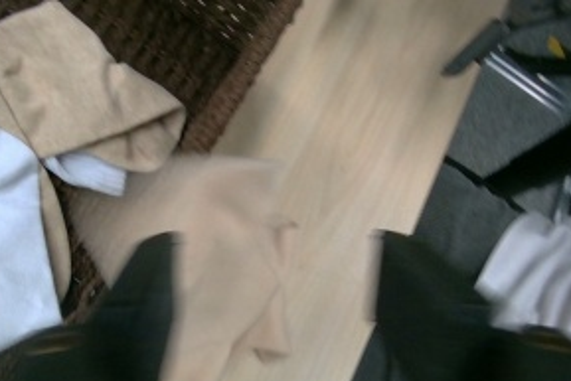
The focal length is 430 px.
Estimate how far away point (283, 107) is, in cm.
31.0
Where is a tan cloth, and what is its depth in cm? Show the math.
Position in the image: (32, 76)
Opposite edges: (5, 129), (88, 28)
Size in pixels = sqrt((88 - 5)**2 + (129 - 28)**2) = 131 px
True size ~ 7.4 cm
Distance from the camera = focal length * true size / size in pixels = 430 * 7.4 / 131 = 24.3 cm
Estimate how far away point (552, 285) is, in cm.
37.2
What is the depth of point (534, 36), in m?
1.224
